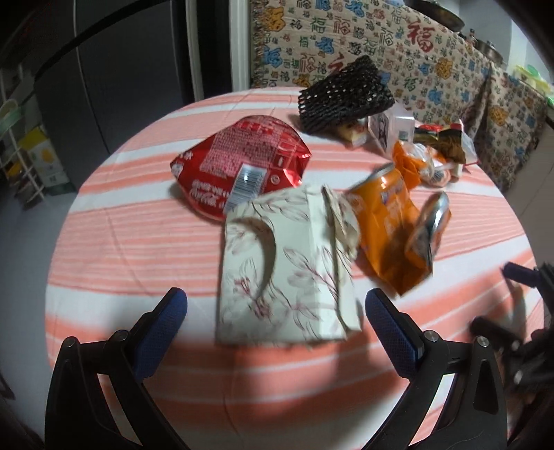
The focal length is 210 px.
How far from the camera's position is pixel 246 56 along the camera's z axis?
49.6 cm

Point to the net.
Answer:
[346,95]

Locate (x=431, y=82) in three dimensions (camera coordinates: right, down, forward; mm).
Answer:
(579, -550, 489)

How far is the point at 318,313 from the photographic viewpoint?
0.094m

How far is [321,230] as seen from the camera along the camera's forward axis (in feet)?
0.373

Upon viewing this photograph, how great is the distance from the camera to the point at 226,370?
100mm

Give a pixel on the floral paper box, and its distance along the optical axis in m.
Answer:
[284, 266], 0.110 m

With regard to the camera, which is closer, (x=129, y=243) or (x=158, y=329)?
(x=158, y=329)

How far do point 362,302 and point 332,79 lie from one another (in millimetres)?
252

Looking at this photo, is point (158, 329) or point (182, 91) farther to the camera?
point (182, 91)

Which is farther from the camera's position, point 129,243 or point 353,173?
point 353,173

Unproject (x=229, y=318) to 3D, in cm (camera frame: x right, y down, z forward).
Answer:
(-2.5, 4.9, 11.0)

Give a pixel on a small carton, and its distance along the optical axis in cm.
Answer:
(391, 127), 19.7 cm

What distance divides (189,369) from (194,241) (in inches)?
3.57

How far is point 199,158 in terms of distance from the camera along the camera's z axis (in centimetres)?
15.3

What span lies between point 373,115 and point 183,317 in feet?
0.909

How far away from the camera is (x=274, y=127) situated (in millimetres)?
156

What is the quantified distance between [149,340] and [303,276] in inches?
3.06

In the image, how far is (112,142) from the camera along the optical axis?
0.610 metres

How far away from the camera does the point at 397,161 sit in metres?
0.179
